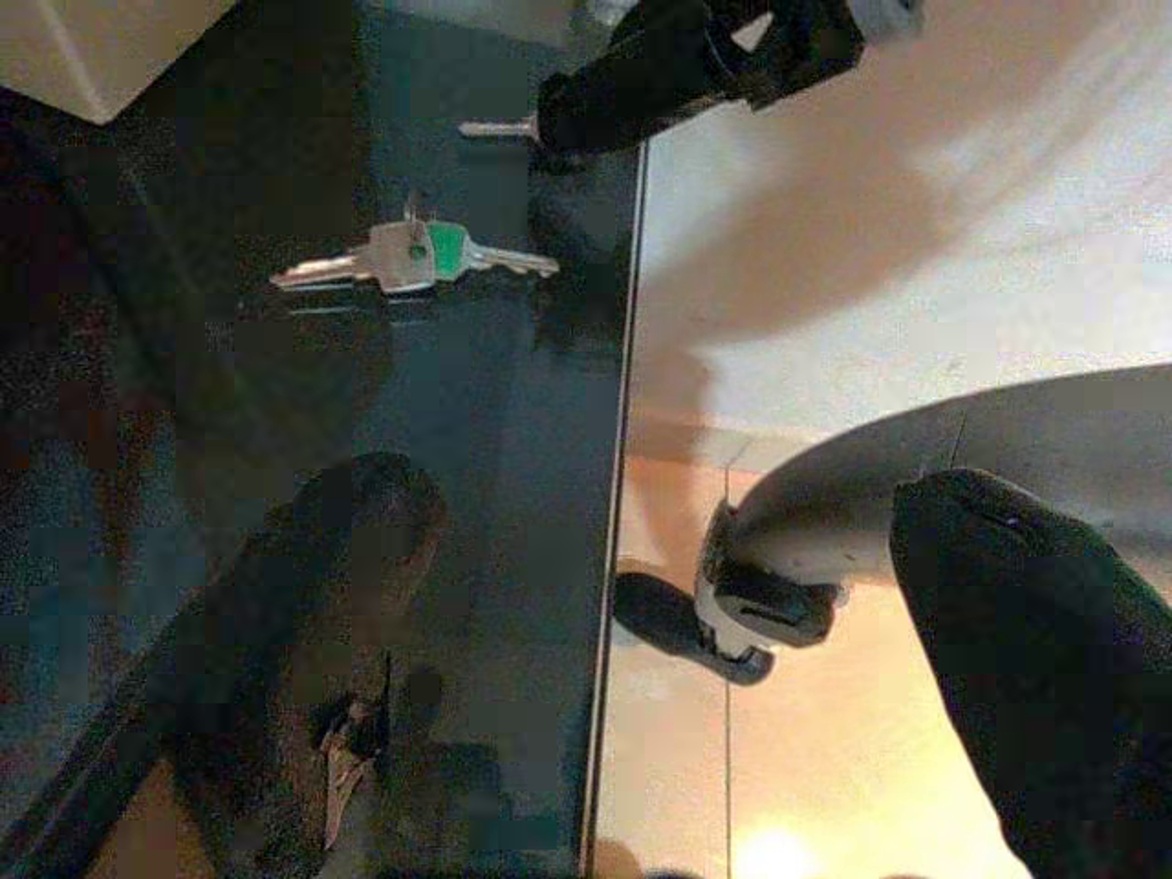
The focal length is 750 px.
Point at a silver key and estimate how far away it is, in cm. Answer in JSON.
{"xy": [396, 257], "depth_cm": 24.9}
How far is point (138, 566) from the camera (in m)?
0.201
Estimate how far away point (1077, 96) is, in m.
0.418
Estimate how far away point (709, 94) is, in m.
0.213
